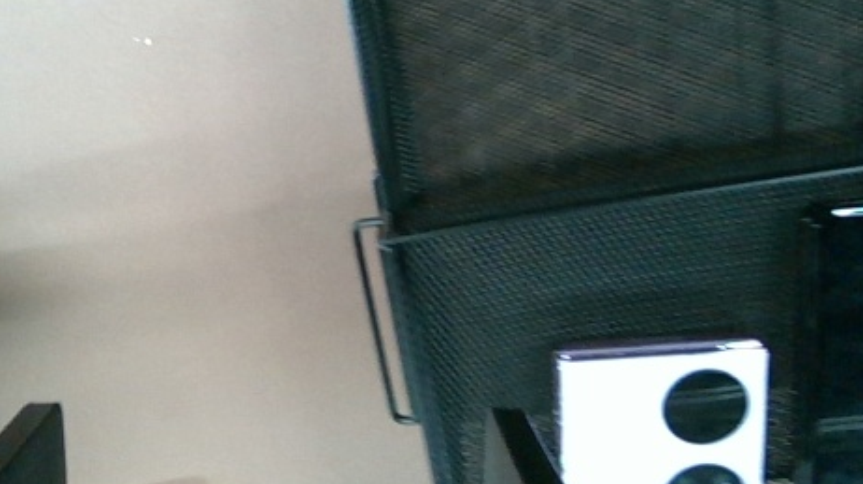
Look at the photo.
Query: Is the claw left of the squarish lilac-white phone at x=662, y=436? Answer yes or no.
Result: Yes.
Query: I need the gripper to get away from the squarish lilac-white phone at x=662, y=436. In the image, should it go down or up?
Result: up
